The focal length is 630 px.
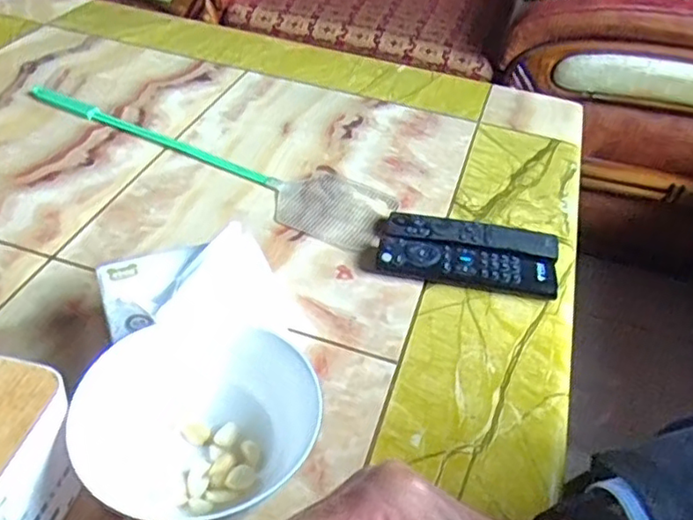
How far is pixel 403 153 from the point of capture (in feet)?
2.408

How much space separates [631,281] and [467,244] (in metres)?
0.864

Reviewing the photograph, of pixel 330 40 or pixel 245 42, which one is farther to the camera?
pixel 330 40

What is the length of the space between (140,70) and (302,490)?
63.2cm

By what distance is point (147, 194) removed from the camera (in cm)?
63.3

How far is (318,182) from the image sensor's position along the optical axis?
0.671 metres

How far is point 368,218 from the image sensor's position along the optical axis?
63.5 cm

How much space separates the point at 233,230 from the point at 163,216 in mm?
166

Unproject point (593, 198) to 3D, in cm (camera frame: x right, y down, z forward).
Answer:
(50.7, -12.6, 128.7)

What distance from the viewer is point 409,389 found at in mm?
479

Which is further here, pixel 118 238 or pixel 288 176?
pixel 288 176

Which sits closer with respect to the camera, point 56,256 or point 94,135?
point 56,256

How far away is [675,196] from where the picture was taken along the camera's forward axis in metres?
1.252

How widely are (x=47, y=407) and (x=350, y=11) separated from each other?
108.7 cm

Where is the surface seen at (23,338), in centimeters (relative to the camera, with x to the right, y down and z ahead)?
(-24.6, 5.9, 48.0)

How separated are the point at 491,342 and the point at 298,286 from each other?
0.561 feet

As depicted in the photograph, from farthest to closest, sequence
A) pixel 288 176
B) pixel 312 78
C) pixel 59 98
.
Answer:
1. pixel 312 78
2. pixel 59 98
3. pixel 288 176

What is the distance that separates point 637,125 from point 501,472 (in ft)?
3.150

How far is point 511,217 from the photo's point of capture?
658 millimetres

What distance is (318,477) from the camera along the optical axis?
416 mm

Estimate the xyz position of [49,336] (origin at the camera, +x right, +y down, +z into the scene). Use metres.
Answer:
(-0.228, 0.059, 0.484)

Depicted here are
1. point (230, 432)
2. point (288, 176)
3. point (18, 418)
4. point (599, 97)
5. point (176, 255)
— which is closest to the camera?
point (18, 418)

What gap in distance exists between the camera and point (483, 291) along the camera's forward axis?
561 mm
